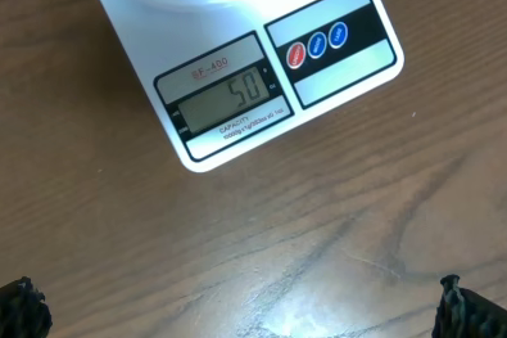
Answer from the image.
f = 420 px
In the wrist view, how should the gripper be shifted to sit in line with the scale at (259, 40)?
Right 0.9 cm, up 2.9 cm.
What forward advance puts the fingertips level with the scale at (259, 40)?
About 18.4 cm.
